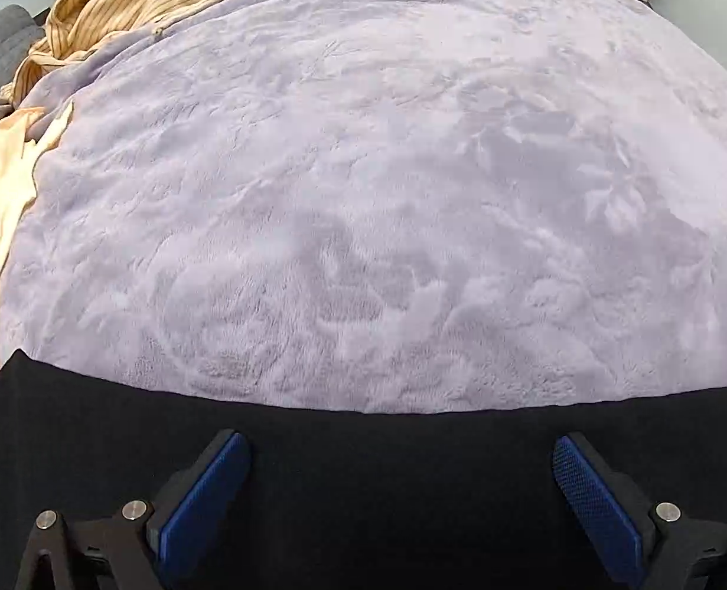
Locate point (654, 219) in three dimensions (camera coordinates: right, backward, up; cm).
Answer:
(13.3, -12.8, 3.9)

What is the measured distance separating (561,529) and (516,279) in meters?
0.09

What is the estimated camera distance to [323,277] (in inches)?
5.49

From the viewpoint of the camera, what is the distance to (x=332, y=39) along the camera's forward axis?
0.24 metres

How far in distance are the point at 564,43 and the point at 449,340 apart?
0.29 m

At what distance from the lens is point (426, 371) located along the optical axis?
0.375 feet

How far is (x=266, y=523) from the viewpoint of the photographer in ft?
0.32

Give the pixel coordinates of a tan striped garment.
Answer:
[142,2]

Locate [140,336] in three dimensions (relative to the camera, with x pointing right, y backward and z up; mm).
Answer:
(-98, -139, -16)

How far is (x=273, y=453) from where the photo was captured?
110 millimetres

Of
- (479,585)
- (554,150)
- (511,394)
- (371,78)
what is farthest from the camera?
(371,78)

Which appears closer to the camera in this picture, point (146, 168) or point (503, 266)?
point (503, 266)

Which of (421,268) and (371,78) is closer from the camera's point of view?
(421,268)

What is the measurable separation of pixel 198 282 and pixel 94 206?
0.14 meters

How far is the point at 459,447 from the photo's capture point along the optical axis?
0.333 feet

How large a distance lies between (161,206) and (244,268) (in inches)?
3.28

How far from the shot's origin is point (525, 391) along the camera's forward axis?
4.17 inches

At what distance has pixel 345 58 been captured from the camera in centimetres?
21.9

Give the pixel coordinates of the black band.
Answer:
(396, 515)
